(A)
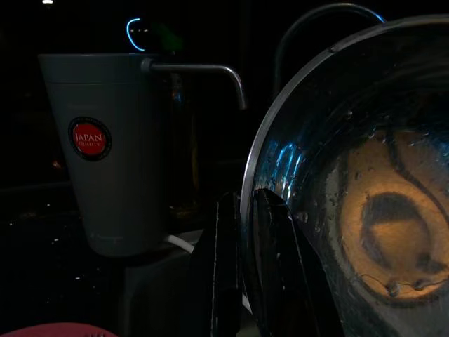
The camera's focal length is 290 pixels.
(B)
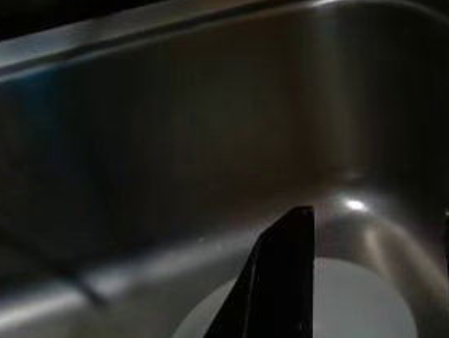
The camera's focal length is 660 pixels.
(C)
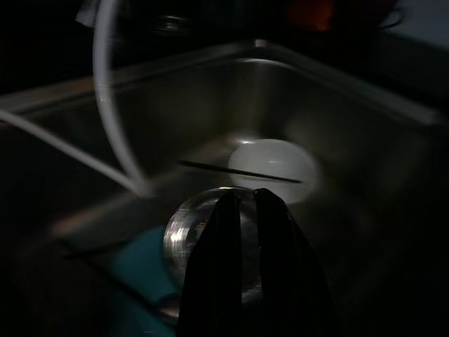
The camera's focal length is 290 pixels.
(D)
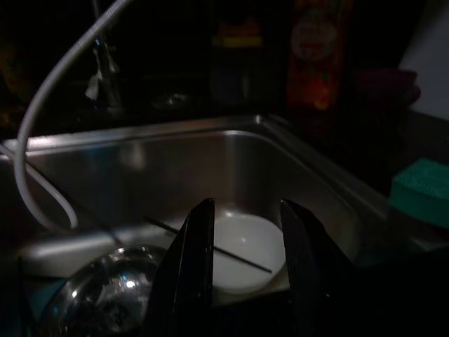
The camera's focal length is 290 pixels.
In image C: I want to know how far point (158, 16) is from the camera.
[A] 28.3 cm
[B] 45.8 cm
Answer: [B]
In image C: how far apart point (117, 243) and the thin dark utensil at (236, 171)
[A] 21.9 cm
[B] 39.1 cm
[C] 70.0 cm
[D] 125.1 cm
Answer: [A]
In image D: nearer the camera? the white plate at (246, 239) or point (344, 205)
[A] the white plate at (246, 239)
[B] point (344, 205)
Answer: [B]
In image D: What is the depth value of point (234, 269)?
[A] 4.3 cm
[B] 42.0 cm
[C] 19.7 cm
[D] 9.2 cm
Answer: [B]
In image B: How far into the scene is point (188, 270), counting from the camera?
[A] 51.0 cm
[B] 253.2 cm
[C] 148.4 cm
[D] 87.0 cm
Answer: [A]
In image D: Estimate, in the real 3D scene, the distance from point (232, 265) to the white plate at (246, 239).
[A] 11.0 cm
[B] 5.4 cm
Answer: [B]
